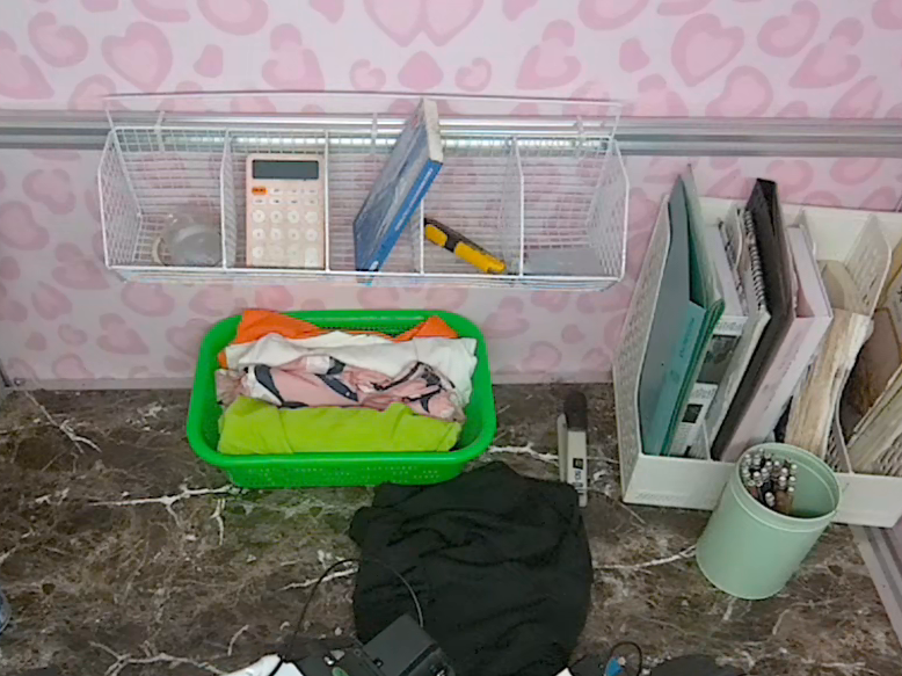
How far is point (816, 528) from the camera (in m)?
0.912
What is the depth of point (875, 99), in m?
0.963
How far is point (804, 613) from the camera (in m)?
0.996
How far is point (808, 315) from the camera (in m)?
0.866
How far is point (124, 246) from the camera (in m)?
1.029
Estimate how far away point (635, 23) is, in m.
0.903
